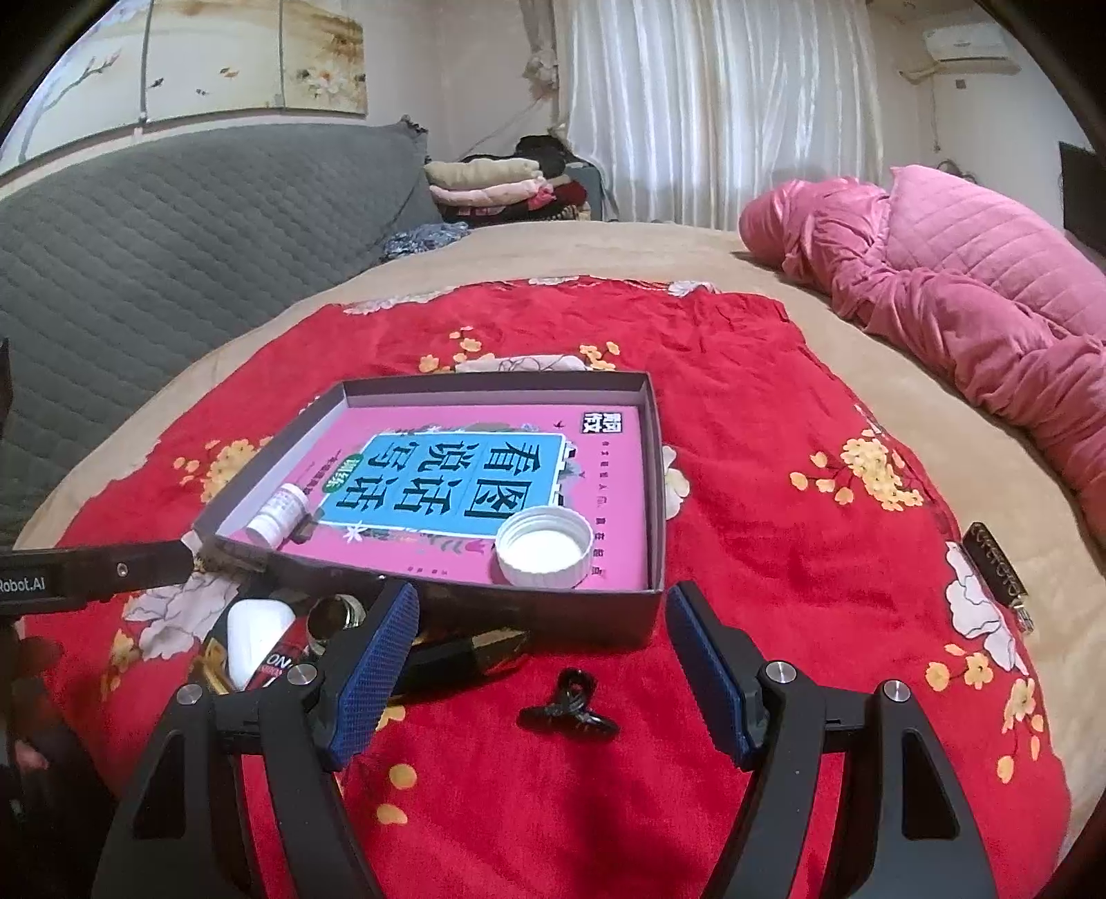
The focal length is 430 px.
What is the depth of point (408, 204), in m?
1.379
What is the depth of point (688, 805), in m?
0.121
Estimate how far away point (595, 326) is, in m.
0.511
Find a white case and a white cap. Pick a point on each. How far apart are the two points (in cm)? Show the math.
White case: at (257, 633), depth ≈ 18.2 cm
White cap: at (545, 545), depth ≈ 22.7 cm
Gap across the image ≈ 16.5 cm
Depth gap = 22.7 - 18.2 = 4.5 cm
Straight-line distance = sqrt(gap across the image^2 + depth gap^2) = sqrt(16.5^2 + 4.5^2) = 17.1 cm
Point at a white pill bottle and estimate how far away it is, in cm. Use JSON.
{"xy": [278, 521], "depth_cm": 23.6}
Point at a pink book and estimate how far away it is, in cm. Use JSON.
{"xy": [455, 476], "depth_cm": 29.2}
